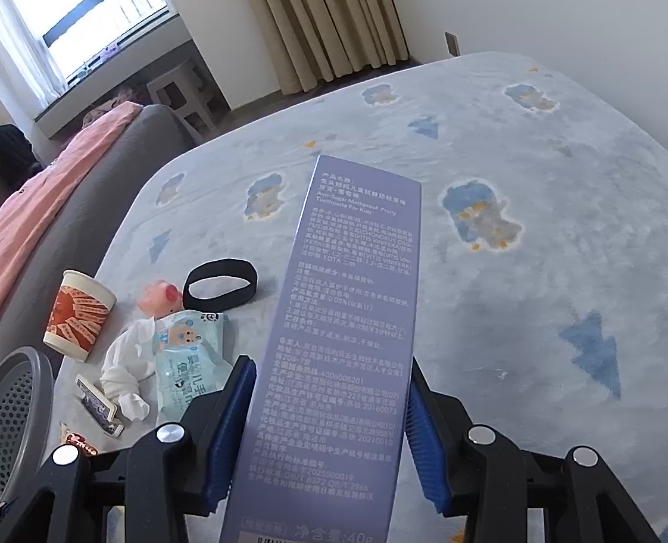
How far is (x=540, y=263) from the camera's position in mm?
224

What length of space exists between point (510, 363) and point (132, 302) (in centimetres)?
36.2

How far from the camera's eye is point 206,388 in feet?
0.729

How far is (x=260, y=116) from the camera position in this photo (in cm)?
182.6

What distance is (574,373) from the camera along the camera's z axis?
6.66 inches

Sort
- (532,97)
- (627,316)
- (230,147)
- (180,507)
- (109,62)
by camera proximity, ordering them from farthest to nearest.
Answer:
(109,62), (230,147), (532,97), (627,316), (180,507)

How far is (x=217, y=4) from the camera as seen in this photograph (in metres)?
1.473

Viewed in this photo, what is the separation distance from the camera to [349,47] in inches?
64.77

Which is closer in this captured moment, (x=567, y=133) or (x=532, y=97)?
(x=567, y=133)

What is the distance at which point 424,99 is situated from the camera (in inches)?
17.07

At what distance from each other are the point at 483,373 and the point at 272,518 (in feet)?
0.510

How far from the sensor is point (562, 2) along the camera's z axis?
1.386 feet

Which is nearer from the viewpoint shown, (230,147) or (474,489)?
(474,489)

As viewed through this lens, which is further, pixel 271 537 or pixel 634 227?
pixel 634 227

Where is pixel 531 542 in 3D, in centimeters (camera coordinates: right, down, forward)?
(9.7, 13.1, 12.1)

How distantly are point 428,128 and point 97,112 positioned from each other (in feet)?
8.149

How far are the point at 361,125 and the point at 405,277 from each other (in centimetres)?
36.7

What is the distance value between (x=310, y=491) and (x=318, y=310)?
0.169 ft

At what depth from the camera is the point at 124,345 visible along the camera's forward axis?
0.906 feet

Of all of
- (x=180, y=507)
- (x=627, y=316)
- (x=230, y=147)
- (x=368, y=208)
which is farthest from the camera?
(x=230, y=147)

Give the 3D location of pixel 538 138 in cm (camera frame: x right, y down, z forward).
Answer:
(20.7, -13.4, 31.1)

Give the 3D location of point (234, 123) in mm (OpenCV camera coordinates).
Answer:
(-561, -838, 1899)

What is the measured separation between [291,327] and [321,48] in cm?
192.0
